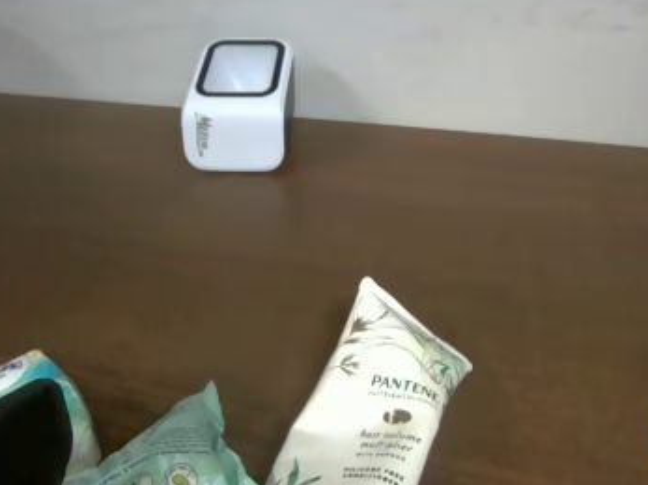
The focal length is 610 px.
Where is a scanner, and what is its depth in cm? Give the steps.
Position in the image: (234, 107)
Edge pixels: (186, 101), (285, 108)
Apparent size = sqrt((285 - 186)**2 + (108 - 101)**2) = 99 px
Actual size ~ 8.8 cm
Distance = focal length * actual size / apparent size = 610 * 8.8 / 99 = 54.2 cm
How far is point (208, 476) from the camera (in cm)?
24.0
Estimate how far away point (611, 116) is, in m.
0.594
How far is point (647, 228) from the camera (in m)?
0.467
